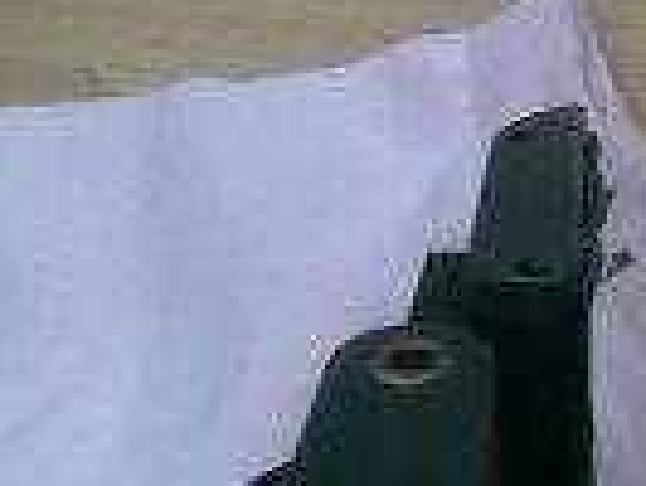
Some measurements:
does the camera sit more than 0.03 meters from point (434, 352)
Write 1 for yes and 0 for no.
1
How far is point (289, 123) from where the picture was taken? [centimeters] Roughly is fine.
17 centimeters.
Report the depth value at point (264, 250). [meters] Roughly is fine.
0.16 meters.
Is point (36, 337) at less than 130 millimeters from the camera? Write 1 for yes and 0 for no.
0
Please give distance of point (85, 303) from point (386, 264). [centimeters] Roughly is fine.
5 centimeters.
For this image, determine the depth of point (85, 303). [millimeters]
174 millimeters.
